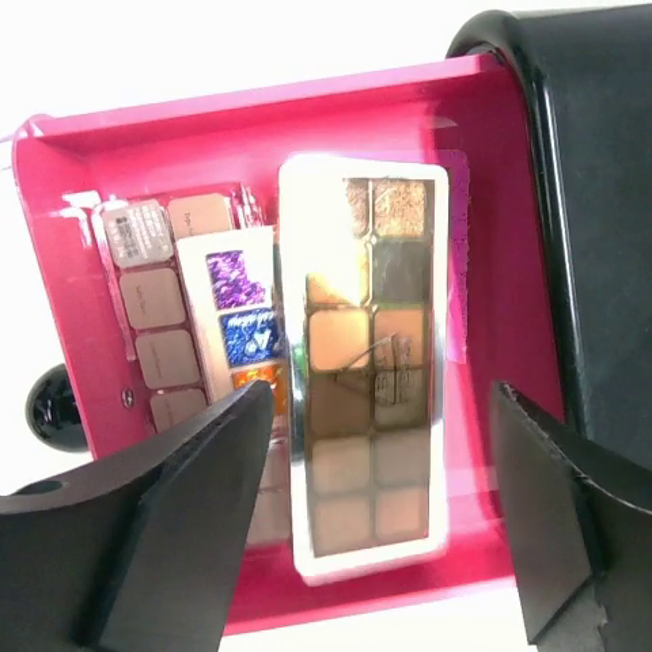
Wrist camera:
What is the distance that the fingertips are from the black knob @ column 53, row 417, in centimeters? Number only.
10.5
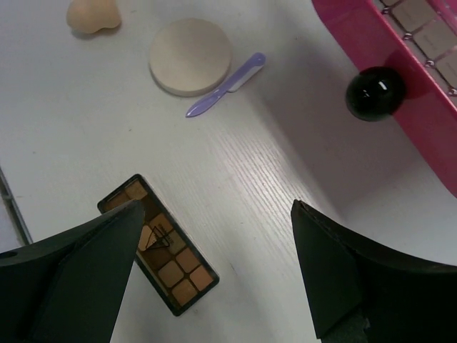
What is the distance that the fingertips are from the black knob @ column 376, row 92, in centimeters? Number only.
11.2
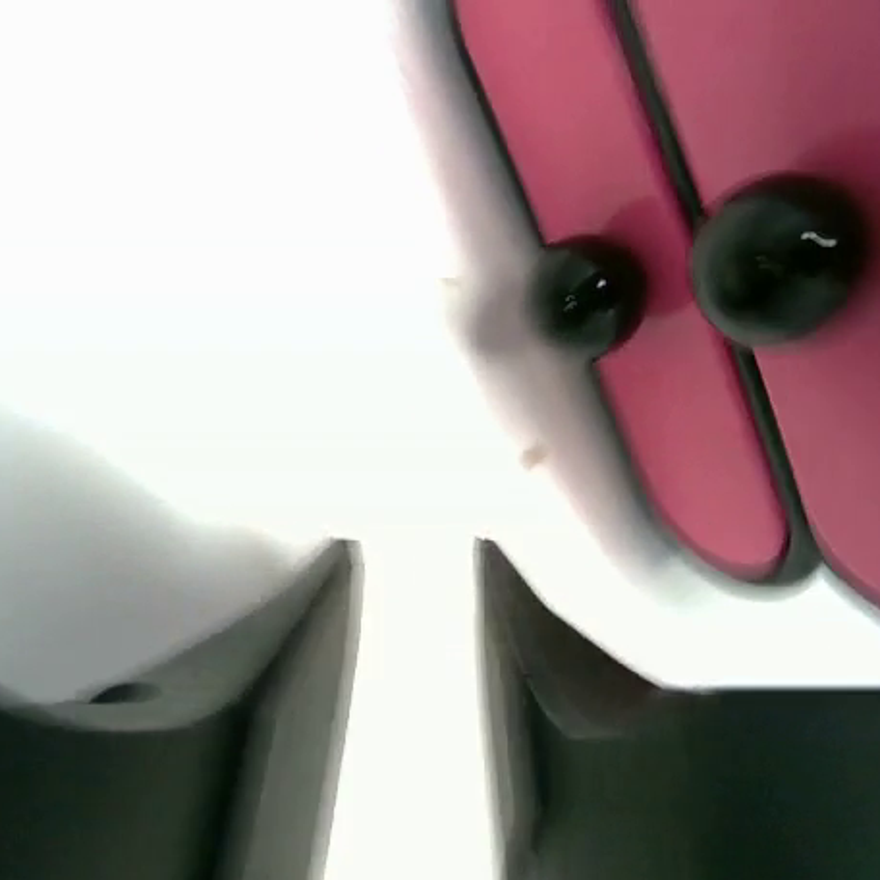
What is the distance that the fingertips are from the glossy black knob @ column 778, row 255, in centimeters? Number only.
8.5
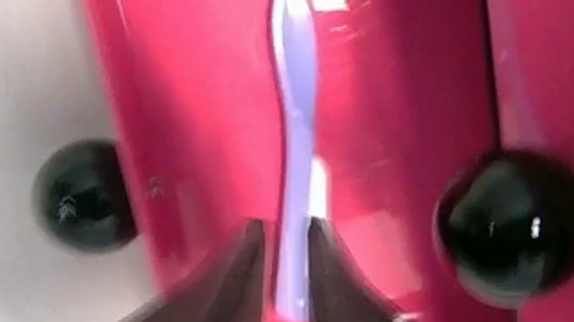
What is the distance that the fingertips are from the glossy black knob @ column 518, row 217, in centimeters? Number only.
4.9
